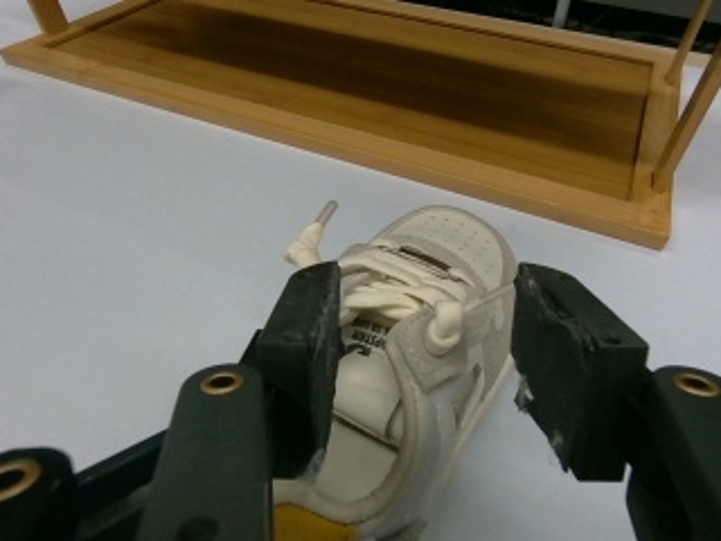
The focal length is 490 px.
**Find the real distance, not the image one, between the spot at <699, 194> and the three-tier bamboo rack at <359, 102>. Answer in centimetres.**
approximately 21 cm

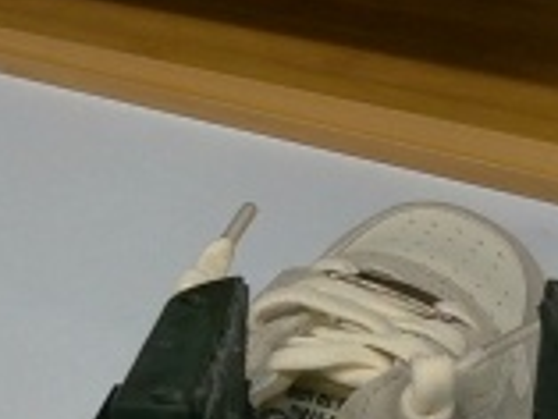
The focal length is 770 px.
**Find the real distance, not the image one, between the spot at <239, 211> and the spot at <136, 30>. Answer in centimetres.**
approximately 14 cm

